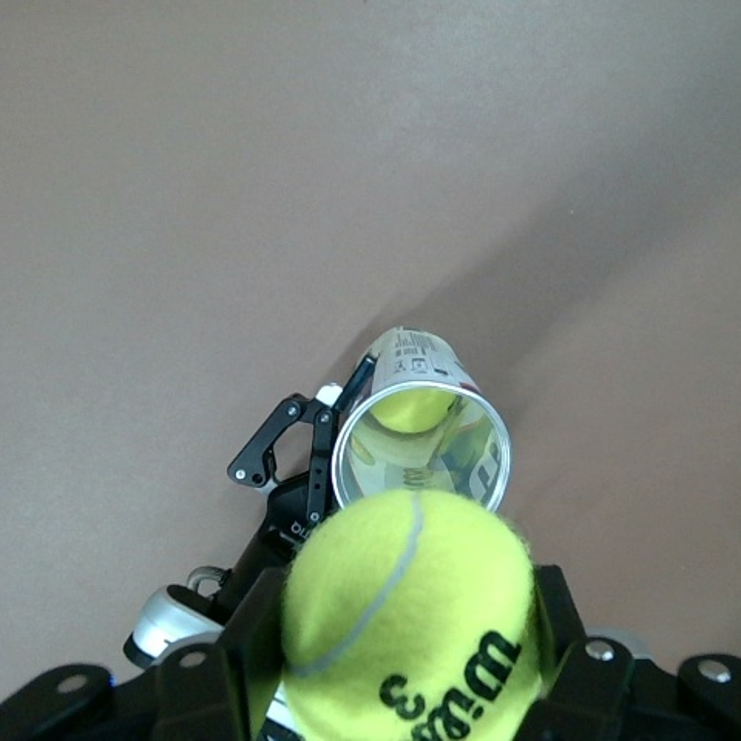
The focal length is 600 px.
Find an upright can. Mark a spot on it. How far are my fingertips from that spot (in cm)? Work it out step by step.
Where the fingertips would meet: pixel (412, 590), depth ≈ 16.4 cm
Upright can: pixel (419, 442), depth ≈ 38.3 cm
Forward = object depth − fingertip depth = 38.3 − 16.4 = 21.9 cm
Right of the fingertips ≈ -1.0 cm
Down from the fingertips ≈ -1.5 cm
Straight-line distance = √(forward² + right² + down²) = √(21.9² + (-1.0)² + (-1.5)²) = 22.0 cm
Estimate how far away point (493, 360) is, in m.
0.45
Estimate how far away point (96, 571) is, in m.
0.45
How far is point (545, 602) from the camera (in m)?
0.13
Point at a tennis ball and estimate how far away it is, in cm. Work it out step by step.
Location: (408, 593)
Edges: (281, 614), (533, 614)
Apparent size = 533 − 281 = 252 px
Physical size ≈ 5.5 cm
Distance from the camera = focal length × physical size ÷ apparent size = 600 × 5.5 ÷ 252 = 13.1 cm
